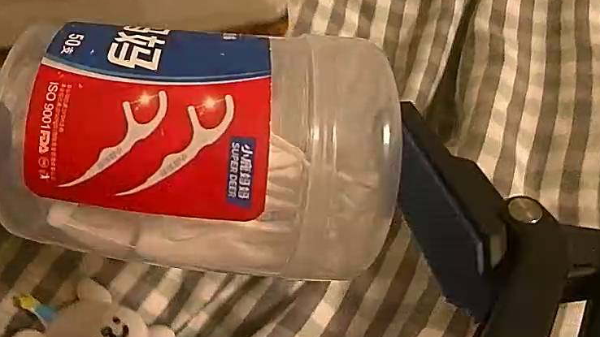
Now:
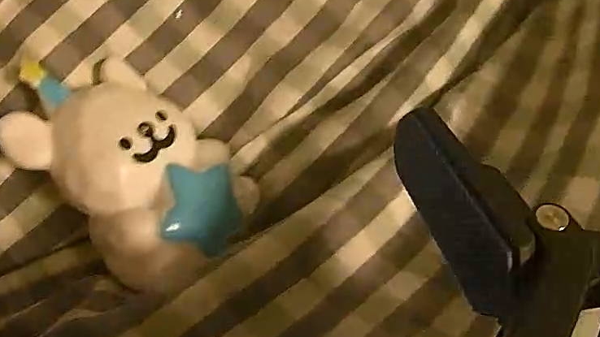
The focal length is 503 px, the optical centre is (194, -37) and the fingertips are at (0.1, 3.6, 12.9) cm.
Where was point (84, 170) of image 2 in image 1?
out of view
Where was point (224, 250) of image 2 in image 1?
out of view
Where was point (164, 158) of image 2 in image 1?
out of view
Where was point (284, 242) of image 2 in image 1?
out of view
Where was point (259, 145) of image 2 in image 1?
[202, 318]
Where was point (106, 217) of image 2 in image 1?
out of view
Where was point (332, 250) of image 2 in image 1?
out of view
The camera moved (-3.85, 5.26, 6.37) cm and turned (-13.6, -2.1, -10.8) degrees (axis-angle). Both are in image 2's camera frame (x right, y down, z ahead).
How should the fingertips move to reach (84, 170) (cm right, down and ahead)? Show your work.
Match in image 1: out of view, so can't triangulate
Estimated depth ≈ 11.6 cm
Right of the camera ≈ -2.8 cm
Down from the camera ≈ 5.2 cm
Offset = (right, down, depth) − fingertips = (-2.8, 5.2, 11.6) − (0.1, 3.6, 12.9) = (-2.9, 1.6, -1.3) cm
Would the fingertips close on that exact spot? maybe
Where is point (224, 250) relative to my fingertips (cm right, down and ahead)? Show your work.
Match in image 1: out of view, so can't triangulate
Estimated depth ≈ 11.6 cm
Right of the camera ≈ 0.8 cm
Down from the camera ≈ 7.5 cm
Offset = (right, down, depth) − fingertips = (0.8, 7.5, 11.6) − (0.1, 3.6, 12.9) = (0.7, 3.9, -1.3) cm
Would the fingertips close on that exact spot? no
